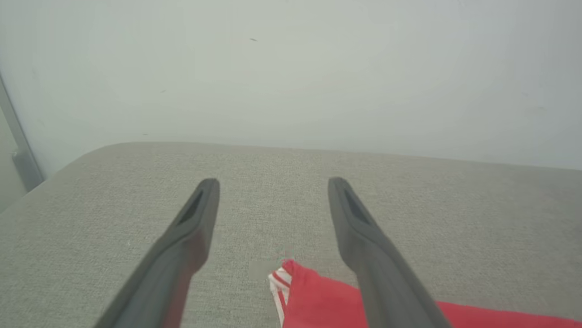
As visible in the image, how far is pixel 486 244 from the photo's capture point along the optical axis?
304 mm

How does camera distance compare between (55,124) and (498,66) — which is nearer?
(498,66)

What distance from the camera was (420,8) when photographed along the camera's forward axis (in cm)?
54.5

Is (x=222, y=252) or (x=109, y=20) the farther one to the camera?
(x=109, y=20)

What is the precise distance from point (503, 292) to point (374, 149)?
46.2 centimetres

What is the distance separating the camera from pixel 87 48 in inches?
23.57

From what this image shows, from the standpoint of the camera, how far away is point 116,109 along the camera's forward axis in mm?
666

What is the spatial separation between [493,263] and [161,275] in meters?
0.33

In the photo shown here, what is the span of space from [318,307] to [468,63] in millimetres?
608

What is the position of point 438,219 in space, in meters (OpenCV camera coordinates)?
(0.178, 0.067, 0.336)

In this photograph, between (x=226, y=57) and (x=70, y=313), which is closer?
(x=70, y=313)

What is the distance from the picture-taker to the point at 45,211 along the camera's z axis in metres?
0.33

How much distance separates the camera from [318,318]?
0.711 feet

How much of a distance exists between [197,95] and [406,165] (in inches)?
18.65

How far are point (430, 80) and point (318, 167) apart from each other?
1.188 feet

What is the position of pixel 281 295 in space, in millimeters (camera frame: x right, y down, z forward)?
(-8, 114, 240)

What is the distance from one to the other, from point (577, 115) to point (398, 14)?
0.50m

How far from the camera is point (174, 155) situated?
0.46 m

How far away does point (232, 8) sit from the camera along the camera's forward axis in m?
0.55

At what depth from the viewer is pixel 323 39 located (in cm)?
57.5

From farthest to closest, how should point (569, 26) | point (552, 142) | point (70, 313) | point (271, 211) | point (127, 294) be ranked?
point (552, 142) → point (569, 26) → point (271, 211) → point (70, 313) → point (127, 294)

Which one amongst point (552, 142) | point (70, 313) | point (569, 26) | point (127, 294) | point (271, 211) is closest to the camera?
point (127, 294)

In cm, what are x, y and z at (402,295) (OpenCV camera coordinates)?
(2.5, 2.9, 6.2)
